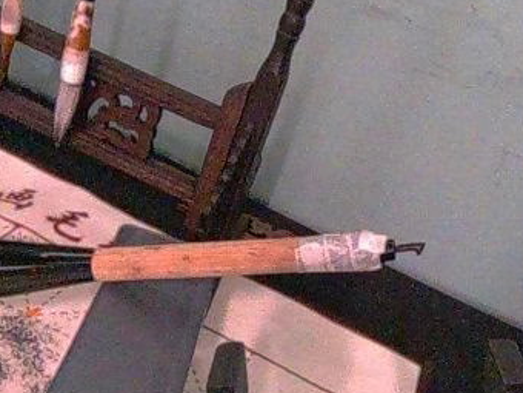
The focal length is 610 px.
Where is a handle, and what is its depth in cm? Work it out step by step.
Position in the image: (351, 251)
Edges: (91, 267), (384, 250)
Apparent size = sqrt((384 - 91)^2 + (267 - 250)^2) = 293 px
Real size: about 11.3 cm
Depth = focal length * real size / apparent size = 610 * 11.3 / 293 = 23.5 cm
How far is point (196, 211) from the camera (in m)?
0.320
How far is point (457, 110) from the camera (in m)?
0.400
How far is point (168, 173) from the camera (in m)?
0.334
